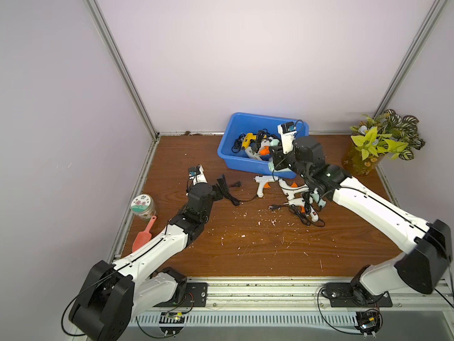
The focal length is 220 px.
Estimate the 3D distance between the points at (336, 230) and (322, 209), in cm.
9.3
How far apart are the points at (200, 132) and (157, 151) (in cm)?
25.7
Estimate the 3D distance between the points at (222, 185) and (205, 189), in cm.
12.4
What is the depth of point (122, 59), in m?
0.944
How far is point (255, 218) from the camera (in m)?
0.932
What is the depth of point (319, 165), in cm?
57.5
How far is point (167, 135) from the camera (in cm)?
127.5
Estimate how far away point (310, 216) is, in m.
0.925
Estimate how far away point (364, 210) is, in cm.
49.6
